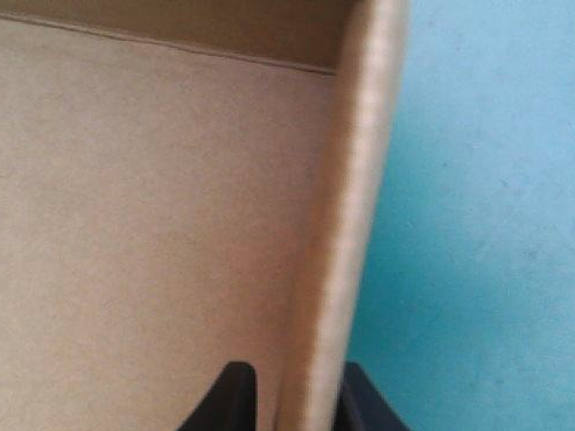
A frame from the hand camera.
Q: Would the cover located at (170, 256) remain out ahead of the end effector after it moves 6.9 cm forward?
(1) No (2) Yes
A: (1) No
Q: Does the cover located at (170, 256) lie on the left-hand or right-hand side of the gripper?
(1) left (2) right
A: (1) left
